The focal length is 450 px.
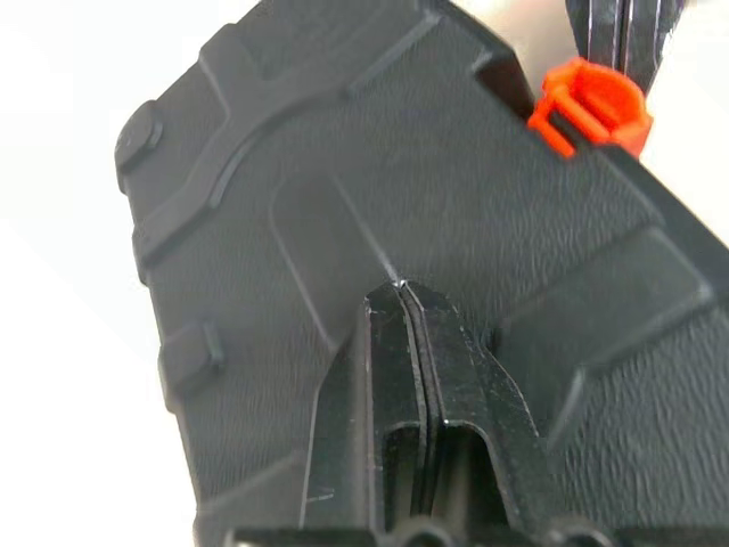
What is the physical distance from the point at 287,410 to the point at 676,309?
0.267 feet

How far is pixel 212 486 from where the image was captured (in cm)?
11.1

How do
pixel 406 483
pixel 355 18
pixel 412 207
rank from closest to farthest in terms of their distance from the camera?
pixel 406 483, pixel 412 207, pixel 355 18

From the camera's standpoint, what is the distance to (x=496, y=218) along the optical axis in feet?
0.32

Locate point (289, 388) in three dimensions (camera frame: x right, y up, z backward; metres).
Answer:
(-0.018, -0.027, -0.107)

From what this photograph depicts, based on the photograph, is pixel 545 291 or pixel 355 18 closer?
pixel 545 291

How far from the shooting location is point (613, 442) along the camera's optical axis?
0.07m

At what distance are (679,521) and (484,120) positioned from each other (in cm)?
8.5

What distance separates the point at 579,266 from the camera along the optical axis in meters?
0.09

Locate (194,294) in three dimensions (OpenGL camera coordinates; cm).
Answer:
(-5.1, -0.6, -13.4)

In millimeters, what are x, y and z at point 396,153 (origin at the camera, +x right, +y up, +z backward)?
(8, 31, -113)

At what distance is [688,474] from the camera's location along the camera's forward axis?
71 millimetres

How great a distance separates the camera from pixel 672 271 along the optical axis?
0.08 meters

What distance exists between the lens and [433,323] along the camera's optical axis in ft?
0.26

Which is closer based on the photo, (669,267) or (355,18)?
(669,267)

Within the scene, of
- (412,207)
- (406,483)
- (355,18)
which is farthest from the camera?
(355,18)

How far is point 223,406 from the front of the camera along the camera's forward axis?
116 millimetres

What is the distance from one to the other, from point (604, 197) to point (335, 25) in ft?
0.31

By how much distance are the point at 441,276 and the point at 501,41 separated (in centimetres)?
6.1

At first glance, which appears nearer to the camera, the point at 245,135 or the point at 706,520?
the point at 706,520

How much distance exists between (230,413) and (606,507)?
0.09 m

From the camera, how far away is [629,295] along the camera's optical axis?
0.263 feet
